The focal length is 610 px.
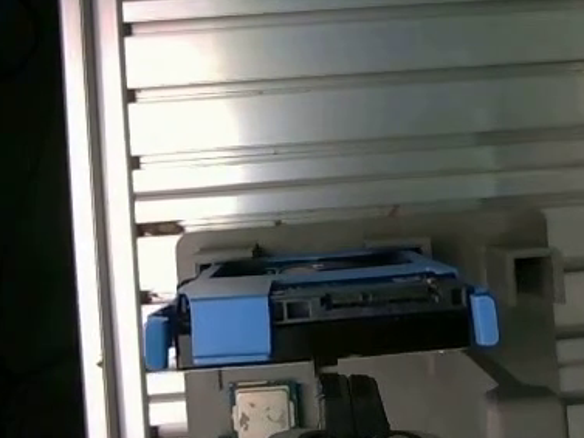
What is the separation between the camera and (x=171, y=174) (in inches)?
14.35

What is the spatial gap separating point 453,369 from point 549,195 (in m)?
0.12

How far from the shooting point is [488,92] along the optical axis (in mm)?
360

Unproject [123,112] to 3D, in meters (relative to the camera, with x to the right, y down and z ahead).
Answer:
(-0.100, -0.064, 0.362)

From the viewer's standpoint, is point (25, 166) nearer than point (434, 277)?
No

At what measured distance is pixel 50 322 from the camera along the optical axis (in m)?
1.21

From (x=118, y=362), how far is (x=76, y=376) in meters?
0.93

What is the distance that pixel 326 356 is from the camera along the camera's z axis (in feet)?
0.69

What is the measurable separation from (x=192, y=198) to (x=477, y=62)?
0.622 feet

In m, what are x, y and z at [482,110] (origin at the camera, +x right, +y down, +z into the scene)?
(0.115, -0.065, 0.361)

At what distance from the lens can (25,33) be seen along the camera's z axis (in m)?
1.18

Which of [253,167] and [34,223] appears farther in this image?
[34,223]

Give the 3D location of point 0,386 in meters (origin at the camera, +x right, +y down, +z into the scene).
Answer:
(-0.558, 0.319, 1.218)

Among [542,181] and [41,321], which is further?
[41,321]

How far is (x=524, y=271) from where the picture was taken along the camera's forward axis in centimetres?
34.4

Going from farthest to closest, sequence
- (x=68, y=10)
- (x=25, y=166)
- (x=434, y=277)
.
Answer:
(x=25, y=166), (x=68, y=10), (x=434, y=277)

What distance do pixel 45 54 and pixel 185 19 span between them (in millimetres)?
947

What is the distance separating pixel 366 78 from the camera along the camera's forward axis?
0.36 meters

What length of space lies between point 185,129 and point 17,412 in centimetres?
106.4

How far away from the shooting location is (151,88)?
362mm

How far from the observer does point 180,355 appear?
0.21 meters

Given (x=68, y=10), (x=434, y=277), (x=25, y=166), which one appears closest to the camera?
(x=434, y=277)

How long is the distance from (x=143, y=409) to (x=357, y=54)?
0.24 m
